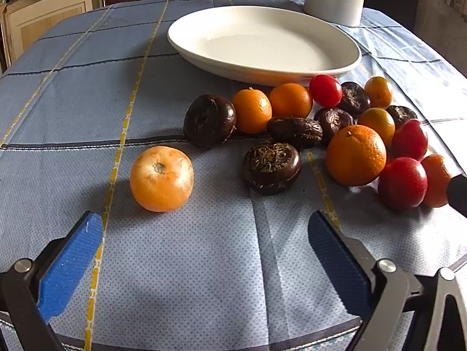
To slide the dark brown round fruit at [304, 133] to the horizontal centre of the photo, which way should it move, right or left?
Left
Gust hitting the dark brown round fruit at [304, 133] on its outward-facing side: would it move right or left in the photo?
Left
